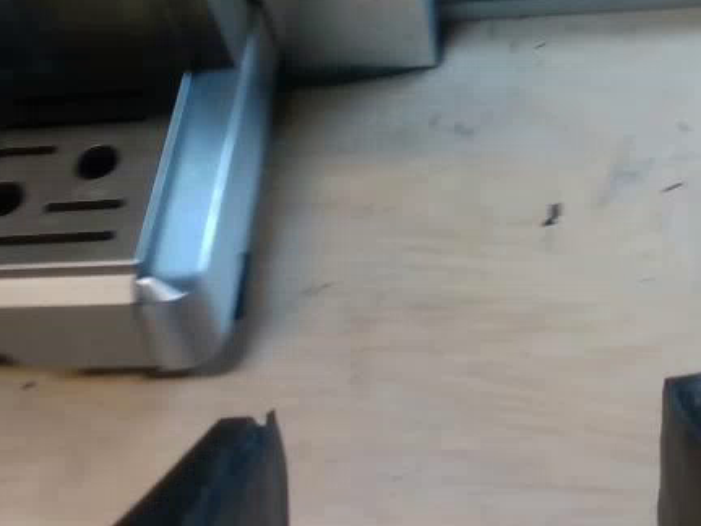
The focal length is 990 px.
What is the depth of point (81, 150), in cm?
42.0
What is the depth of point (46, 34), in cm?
43.9
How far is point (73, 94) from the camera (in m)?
0.441
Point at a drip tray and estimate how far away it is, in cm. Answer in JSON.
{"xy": [80, 228], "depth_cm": 39.4}
